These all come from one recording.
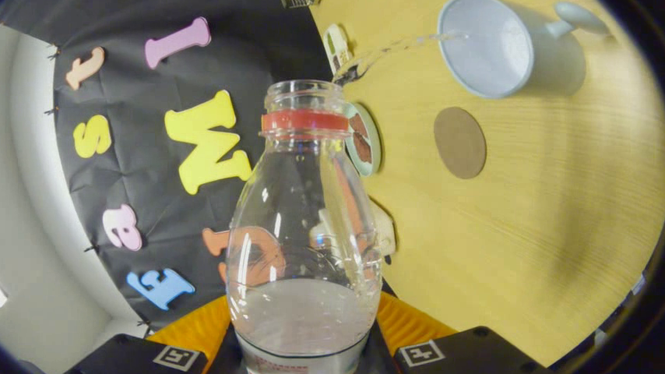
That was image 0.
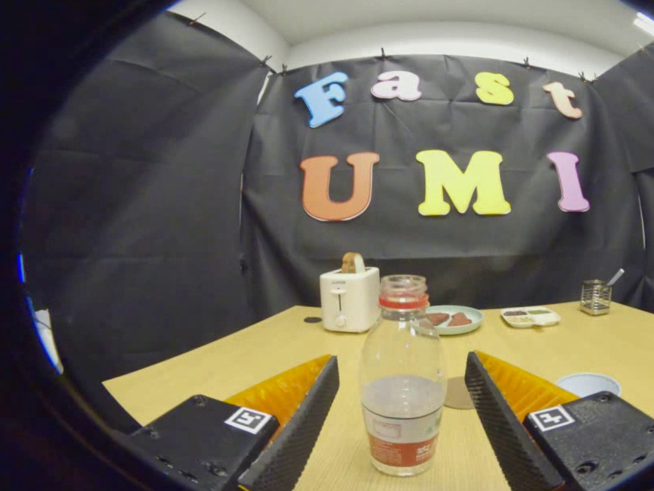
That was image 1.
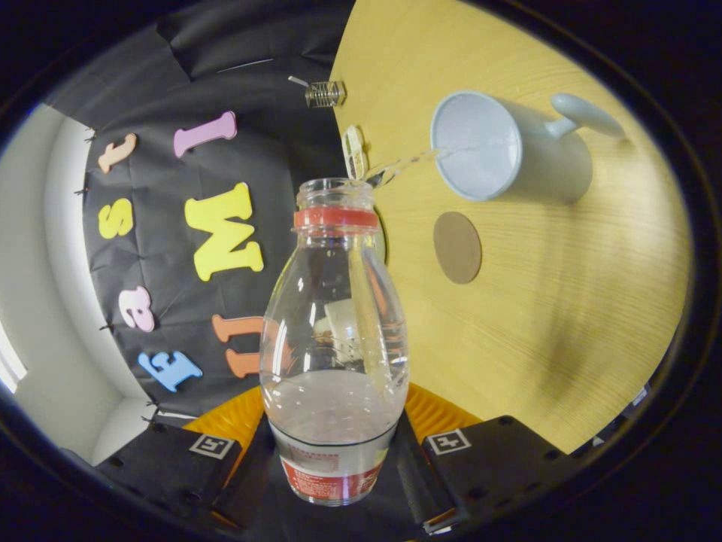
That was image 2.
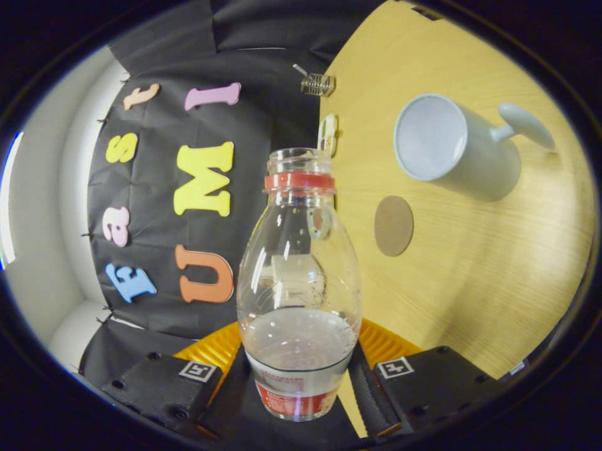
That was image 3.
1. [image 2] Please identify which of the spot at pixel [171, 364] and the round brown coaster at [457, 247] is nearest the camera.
round brown coaster at [457, 247]
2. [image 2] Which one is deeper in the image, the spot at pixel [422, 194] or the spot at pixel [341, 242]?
spot at pixel [422, 194]
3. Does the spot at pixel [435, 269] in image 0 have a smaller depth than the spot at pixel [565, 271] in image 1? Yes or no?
Yes
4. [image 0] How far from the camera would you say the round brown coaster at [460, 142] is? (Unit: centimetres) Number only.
26.3
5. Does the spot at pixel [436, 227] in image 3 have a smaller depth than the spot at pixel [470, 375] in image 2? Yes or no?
Yes
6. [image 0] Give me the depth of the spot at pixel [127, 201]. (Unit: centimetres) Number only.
82.5
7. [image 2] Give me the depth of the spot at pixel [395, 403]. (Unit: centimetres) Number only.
8.0
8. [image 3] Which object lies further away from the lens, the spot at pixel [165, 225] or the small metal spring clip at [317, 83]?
spot at pixel [165, 225]
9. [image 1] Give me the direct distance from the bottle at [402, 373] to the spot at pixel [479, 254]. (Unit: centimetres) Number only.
79.5
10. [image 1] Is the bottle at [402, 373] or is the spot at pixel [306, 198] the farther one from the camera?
spot at pixel [306, 198]
